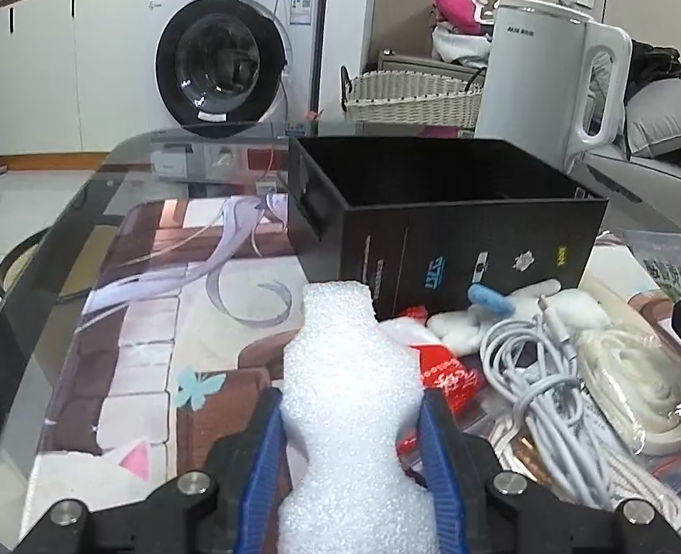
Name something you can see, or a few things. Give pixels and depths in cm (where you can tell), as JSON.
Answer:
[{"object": "white kettle", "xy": [553, 83], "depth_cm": 45.0}, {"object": "glass table", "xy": [1, 355]}, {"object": "open black box", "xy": [443, 219], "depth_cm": 20.1}, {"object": "red packet", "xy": [446, 376], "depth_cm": 17.2}, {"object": "coiled white cable", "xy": [543, 383]}, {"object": "white foam block", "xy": [350, 426], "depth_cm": 10.6}]

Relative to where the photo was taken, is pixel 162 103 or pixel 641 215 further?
pixel 162 103

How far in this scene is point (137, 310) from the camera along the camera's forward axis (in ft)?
0.761

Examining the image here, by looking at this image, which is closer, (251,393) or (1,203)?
(251,393)

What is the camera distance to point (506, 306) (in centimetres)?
21.5

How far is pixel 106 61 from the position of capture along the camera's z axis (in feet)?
4.496

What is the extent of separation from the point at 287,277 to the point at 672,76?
1.760 metres

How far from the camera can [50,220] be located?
4.249ft

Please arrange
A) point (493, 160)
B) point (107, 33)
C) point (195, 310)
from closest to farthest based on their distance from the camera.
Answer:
point (195, 310), point (493, 160), point (107, 33)

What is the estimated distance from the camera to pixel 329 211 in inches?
8.06

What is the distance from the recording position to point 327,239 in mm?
212

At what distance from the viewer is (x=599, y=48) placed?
0.409 m

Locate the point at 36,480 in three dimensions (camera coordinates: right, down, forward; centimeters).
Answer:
(-12.6, 8.2, 13.4)

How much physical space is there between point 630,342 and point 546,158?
0.371 metres

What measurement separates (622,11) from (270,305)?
7.077ft

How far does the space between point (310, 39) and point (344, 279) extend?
4.218 feet

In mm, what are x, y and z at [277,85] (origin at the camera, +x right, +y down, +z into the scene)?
(-192, -578, 1227)

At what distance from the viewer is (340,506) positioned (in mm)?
89
